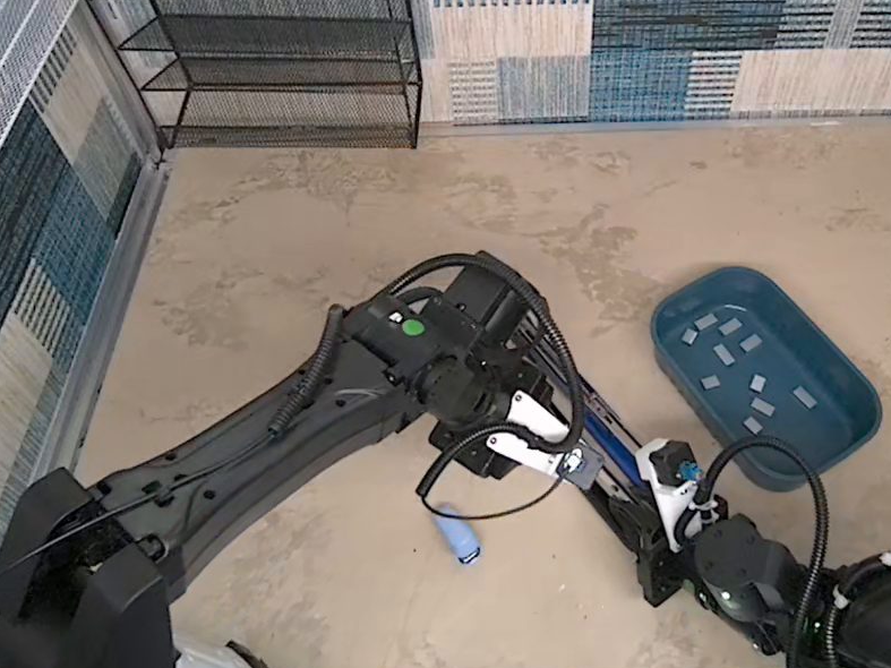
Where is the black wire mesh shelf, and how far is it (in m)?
(245, 19), 1.123 m
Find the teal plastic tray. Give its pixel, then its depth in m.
(755, 361), 0.993 m
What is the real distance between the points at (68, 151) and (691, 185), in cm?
80.4
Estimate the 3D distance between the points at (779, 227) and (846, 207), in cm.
9.9
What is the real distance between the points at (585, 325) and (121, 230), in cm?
66.2
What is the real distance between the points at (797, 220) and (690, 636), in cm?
54.2
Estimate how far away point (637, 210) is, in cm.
115.6
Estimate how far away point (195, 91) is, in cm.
118.1
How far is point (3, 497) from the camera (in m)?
0.920
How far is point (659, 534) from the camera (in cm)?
76.7
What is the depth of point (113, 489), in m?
0.451
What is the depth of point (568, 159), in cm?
120.4
